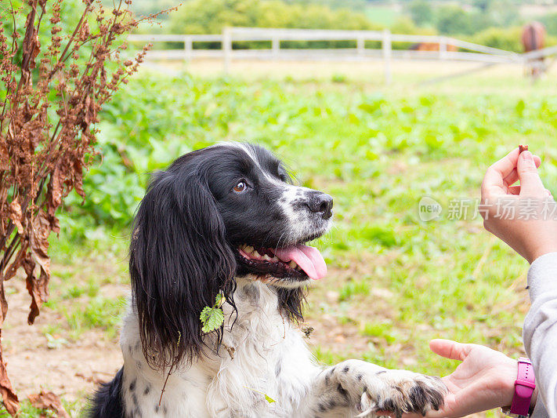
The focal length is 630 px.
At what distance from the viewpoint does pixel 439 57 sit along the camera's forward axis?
21.4m

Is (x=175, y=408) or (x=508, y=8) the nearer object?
(x=175, y=408)

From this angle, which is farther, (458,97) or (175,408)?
(458,97)

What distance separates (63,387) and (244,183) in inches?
62.0

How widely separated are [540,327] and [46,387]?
2554 millimetres

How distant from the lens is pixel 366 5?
31107 millimetres

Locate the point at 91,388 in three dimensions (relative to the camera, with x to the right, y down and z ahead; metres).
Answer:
(-0.95, 0.91, 3.23)

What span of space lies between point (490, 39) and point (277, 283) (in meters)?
29.2

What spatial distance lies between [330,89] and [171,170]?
11.2 meters

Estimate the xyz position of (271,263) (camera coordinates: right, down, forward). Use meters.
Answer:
(-0.03, 0.20, 2.35)

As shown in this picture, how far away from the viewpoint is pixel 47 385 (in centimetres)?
321

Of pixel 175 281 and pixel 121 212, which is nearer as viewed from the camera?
pixel 175 281

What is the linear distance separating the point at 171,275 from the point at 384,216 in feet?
11.5

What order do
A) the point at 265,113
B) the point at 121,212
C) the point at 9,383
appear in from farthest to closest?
the point at 265,113, the point at 121,212, the point at 9,383

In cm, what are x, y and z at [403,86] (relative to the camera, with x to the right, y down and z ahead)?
(288, -281, 1460)

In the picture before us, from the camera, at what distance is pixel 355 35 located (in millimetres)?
17108

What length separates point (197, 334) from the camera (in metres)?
2.22

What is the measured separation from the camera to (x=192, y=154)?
2.54 metres

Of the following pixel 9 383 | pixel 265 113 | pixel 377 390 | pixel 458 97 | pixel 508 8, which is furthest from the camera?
pixel 508 8

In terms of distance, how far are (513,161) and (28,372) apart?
106 inches

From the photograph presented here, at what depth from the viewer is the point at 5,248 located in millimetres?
2690

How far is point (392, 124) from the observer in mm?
8452

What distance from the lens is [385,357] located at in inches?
136
